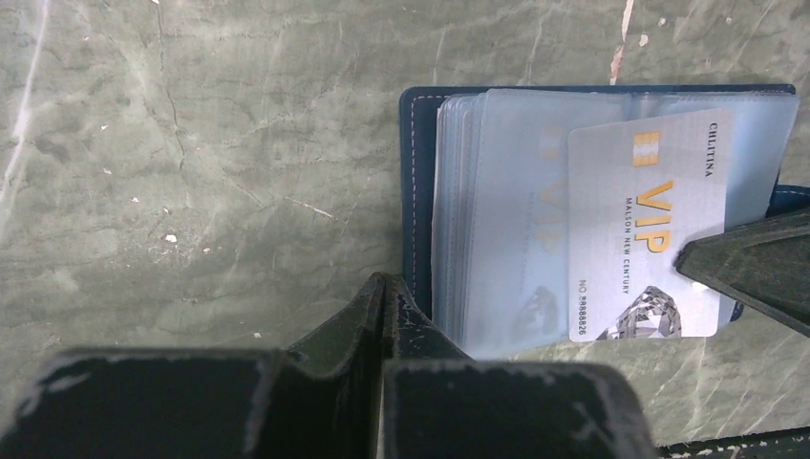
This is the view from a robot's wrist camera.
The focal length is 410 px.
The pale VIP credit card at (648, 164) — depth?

Depth: 0.141 meters.

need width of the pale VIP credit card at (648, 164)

That'd be about 0.057 meters.

